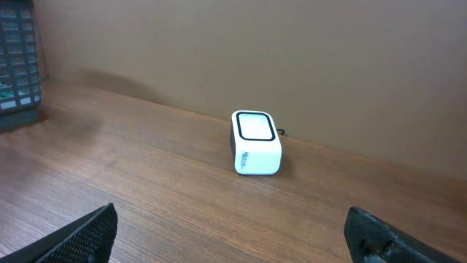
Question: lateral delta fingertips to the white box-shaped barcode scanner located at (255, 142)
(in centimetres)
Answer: Roughly 4.4 cm to the right.

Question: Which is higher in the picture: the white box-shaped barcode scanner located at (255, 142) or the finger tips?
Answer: The white box-shaped barcode scanner located at (255, 142) is higher in the picture.

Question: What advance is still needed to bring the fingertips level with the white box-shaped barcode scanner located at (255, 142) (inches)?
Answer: About 12.8 in.

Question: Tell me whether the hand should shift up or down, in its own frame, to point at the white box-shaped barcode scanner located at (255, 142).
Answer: It's down in the gripper's frame.

